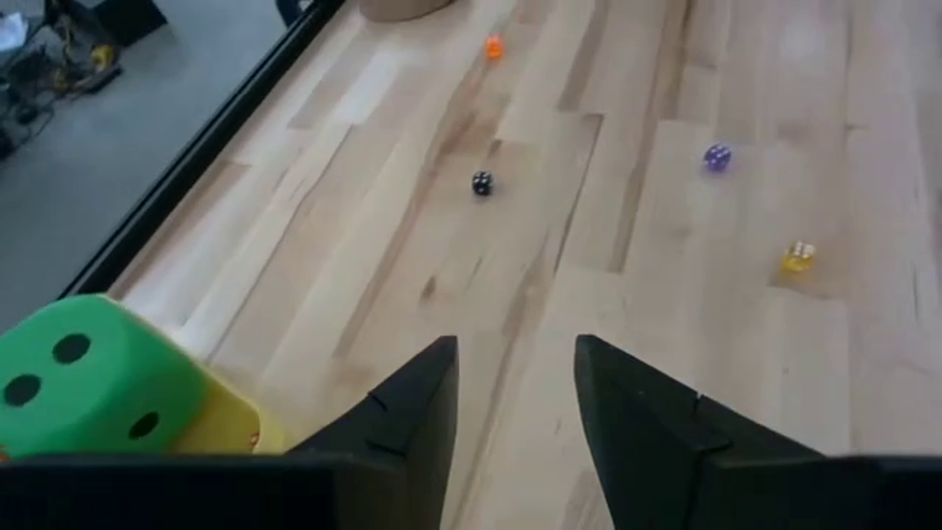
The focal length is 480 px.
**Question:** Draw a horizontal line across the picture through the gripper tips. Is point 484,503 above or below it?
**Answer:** below

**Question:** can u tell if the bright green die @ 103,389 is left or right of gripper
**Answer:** left

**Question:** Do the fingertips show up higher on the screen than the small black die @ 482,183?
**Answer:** no

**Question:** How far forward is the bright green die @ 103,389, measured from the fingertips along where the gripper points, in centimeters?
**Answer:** about 11.0 centimeters

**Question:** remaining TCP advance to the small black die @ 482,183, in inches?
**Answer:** about 11.0 inches

